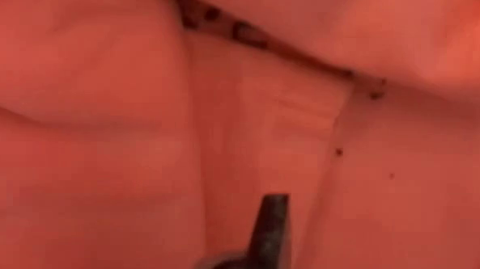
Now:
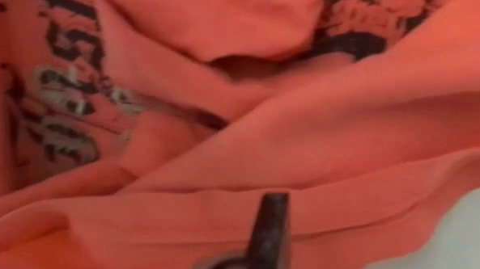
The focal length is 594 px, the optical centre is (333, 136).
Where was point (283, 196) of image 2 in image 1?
on the gripper
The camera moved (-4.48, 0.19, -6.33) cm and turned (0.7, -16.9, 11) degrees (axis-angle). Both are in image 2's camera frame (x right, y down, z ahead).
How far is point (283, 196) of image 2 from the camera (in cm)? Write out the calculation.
In image 1: it moves with the camera, so can't triangulate
Depth by eye ≈ 15.1 cm
